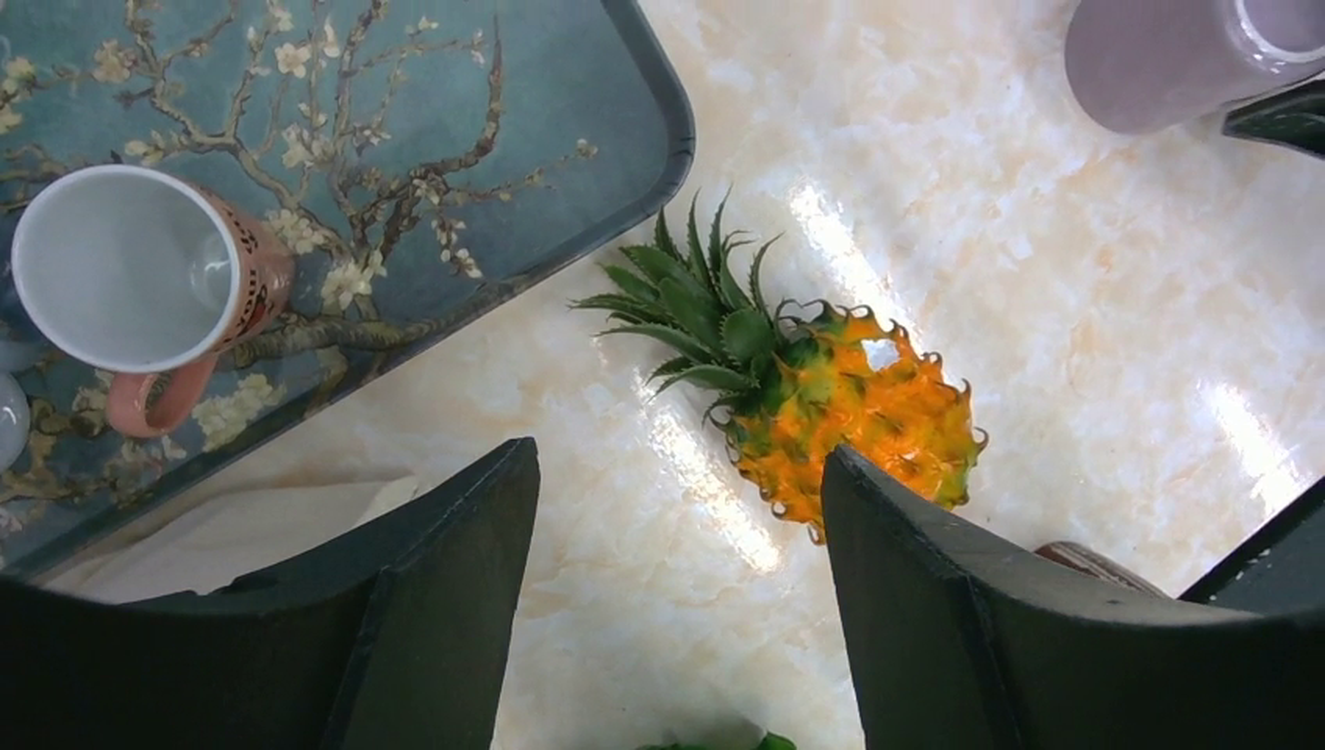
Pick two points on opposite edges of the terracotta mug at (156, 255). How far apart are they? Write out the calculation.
Physical size: about 7.2 cm
Edges: (70, 354), (210, 194)
Apparent size = sqrt((210 - 70)^2 + (354 - 194)^2) = 213 px
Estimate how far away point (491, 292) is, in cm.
32.6
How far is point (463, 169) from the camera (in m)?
0.323
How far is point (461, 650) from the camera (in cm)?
10.0
